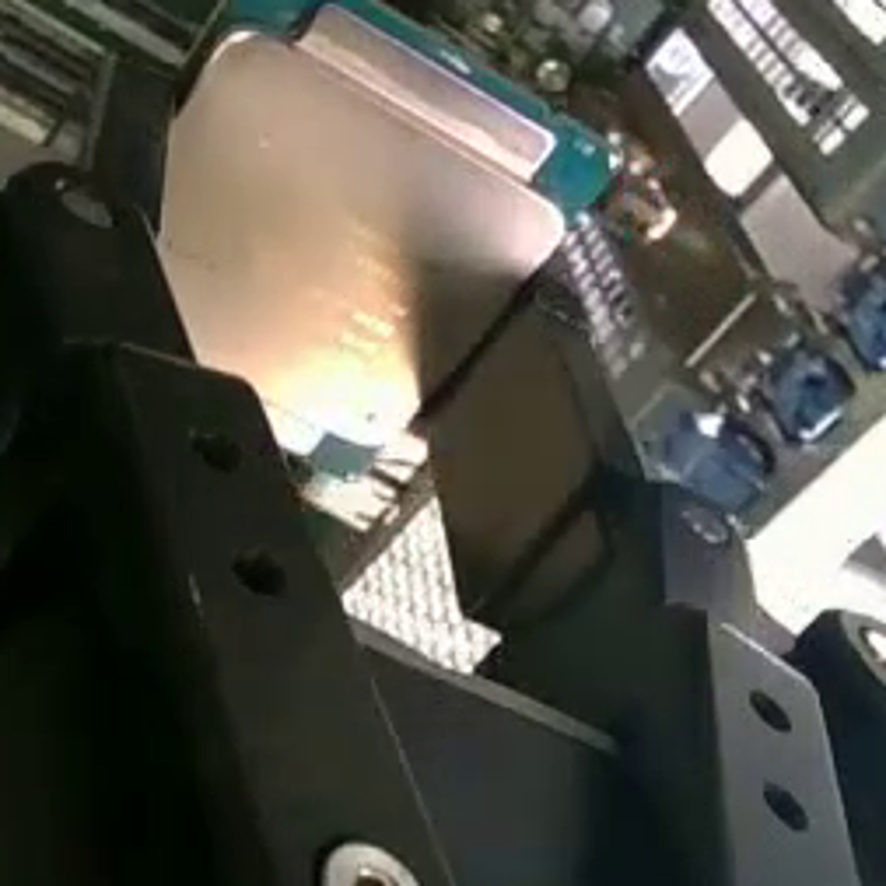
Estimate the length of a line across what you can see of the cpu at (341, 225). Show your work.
True size: about 4.2 cm
Opposite edges: (169, 120), (495, 320)
Size in pixels = sqrt((495 - 169)^2 + (320 - 120)^2) = 382 px
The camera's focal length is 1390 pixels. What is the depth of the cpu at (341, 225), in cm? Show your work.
Distance = focal length * true size / size in pixels = 1390 * 4.2 / 382 = 15.3 cm
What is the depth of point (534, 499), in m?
0.14
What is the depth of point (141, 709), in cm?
7.2
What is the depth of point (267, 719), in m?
0.07
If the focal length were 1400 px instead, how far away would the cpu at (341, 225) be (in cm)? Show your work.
Distance = focal length * true size / size in pixels = 1400 * 4.2 / 382 = 15.4 cm
